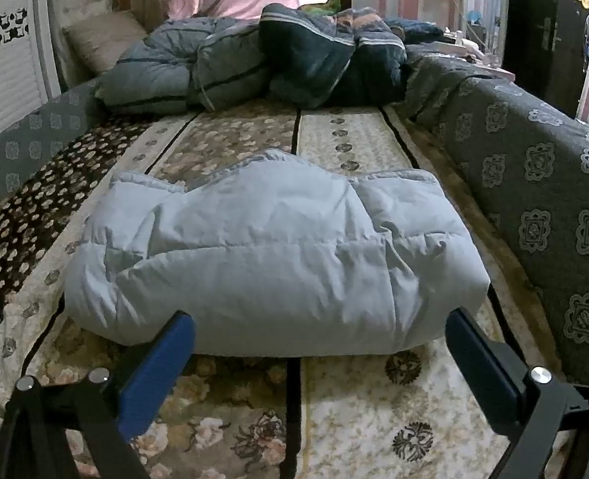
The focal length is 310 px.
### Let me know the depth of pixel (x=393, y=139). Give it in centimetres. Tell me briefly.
Pixel (x=393, y=139) appears at a camera distance of 80.0 cm.

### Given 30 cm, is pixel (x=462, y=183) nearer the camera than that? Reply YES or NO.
NO

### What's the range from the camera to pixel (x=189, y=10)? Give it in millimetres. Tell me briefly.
The z-distance from the camera to pixel (x=189, y=10) is 1584 mm.

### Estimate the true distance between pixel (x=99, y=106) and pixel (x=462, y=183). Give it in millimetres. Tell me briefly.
Pixel (x=99, y=106) and pixel (x=462, y=183) sit about 1581 mm from each other.

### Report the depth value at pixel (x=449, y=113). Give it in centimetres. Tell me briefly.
The range from the camera to pixel (x=449, y=113) is 68.6 cm.

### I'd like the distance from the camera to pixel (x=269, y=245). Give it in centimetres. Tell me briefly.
Pixel (x=269, y=245) appears at a camera distance of 32.2 cm.

